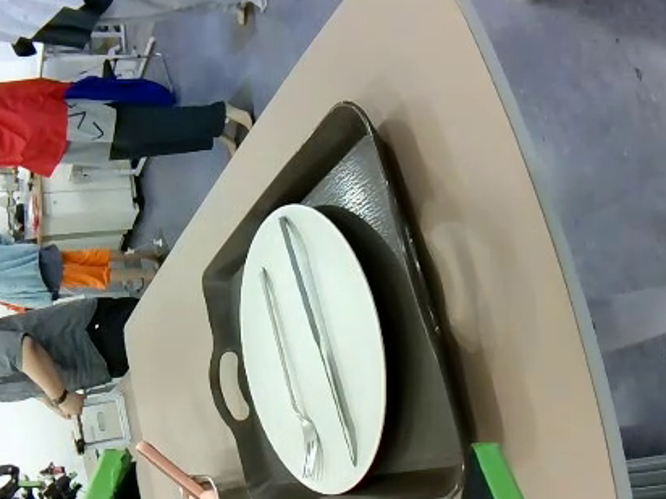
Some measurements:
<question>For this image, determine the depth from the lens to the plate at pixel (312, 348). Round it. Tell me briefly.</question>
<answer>Depth: 20 in.</answer>
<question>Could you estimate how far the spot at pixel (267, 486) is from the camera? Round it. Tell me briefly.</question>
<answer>Roughly 25 in.</answer>
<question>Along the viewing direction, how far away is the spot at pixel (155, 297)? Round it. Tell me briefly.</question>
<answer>It's 40 in away.</answer>
